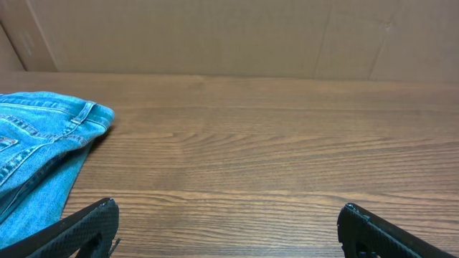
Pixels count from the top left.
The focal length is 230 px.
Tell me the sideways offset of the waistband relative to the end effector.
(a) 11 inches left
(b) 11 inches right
a
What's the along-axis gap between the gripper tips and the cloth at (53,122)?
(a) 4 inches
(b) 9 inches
b
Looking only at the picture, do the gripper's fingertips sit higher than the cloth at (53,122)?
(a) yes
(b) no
b
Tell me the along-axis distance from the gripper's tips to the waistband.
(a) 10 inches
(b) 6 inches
a
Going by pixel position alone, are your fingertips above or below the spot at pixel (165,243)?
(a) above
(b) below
a
